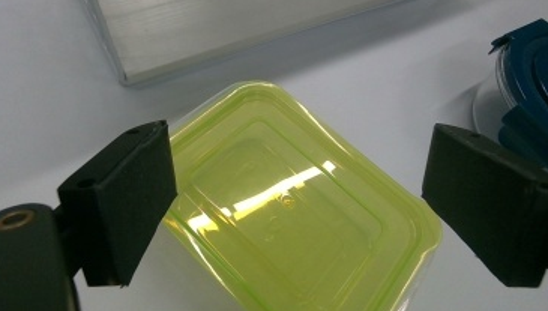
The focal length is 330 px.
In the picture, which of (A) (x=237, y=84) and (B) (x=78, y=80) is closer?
(A) (x=237, y=84)

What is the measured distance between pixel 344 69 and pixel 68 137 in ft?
0.765

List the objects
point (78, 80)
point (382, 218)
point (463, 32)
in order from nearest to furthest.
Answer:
point (382, 218), point (78, 80), point (463, 32)

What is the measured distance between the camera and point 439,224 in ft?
0.610

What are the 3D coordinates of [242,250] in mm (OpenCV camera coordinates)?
(-16, 49, 171)

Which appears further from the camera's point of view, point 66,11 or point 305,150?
point 66,11

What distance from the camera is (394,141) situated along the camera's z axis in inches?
10.74

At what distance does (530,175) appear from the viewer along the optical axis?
71 millimetres

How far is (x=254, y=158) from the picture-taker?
19.5 centimetres

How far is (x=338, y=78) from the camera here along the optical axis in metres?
0.296

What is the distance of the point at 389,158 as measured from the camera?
0.264m

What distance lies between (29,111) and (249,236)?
18.8 centimetres

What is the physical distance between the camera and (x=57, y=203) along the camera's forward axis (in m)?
0.206

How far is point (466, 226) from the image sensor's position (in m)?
0.088

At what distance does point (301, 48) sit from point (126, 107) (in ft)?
0.533

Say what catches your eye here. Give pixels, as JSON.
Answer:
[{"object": "container", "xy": [290, 217]}]

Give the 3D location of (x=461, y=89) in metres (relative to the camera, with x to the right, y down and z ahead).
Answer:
(0.184, -0.065, 0.314)

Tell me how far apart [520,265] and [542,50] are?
0.254m
